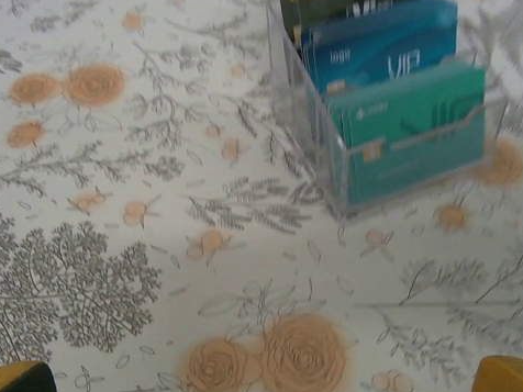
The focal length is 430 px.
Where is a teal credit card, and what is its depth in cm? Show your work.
Position in the image: (386, 118)
Endpoints: (394, 79), (425, 180)
Apparent size = sqrt((425 - 394)^2 + (180 - 79)^2) = 106 px
Actual size: about 6.0 cm
Depth = focal length * actual size / apparent size = 430 * 6.0 / 106 = 24.3 cm
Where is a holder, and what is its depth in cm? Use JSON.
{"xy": [452, 148], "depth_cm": 24.4}
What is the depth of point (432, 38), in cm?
24.0
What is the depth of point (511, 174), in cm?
26.4
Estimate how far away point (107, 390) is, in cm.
20.0
